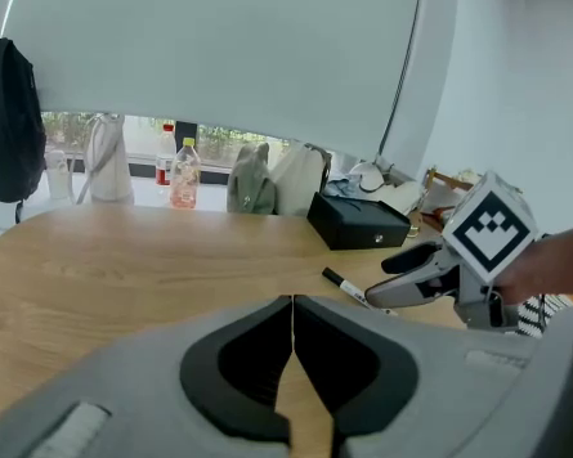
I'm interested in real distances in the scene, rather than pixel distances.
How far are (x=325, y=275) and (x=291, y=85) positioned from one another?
0.68 meters

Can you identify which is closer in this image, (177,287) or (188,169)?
(177,287)

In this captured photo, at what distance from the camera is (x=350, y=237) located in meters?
0.42

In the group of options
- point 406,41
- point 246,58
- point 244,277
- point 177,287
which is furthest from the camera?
point 406,41

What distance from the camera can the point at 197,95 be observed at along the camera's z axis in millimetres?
518

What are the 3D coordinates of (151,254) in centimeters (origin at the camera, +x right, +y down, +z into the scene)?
(-21.7, 4.6, 28.4)

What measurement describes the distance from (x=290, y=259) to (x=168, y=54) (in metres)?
0.70

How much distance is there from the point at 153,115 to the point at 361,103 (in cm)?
85.2

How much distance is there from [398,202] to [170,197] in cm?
85.0

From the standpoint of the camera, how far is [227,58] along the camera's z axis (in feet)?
1.58

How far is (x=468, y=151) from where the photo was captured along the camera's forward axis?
814 millimetres

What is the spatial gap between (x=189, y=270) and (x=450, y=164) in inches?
47.75

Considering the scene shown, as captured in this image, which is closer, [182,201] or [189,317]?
[189,317]

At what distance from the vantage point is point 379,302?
0.22 meters

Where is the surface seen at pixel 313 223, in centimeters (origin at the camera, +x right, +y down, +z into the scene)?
(7.0, -1.4, 50.0)

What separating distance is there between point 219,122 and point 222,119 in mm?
16

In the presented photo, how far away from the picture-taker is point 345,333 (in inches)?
2.78

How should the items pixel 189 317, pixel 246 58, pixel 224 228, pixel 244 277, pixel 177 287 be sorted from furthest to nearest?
pixel 246 58 → pixel 224 228 → pixel 244 277 → pixel 177 287 → pixel 189 317

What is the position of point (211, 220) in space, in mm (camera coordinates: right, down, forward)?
(-165, -16, 417)

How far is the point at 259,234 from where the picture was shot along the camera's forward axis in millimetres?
414

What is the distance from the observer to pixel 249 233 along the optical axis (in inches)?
16.14

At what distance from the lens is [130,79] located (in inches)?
15.97

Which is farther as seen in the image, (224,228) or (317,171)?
(317,171)
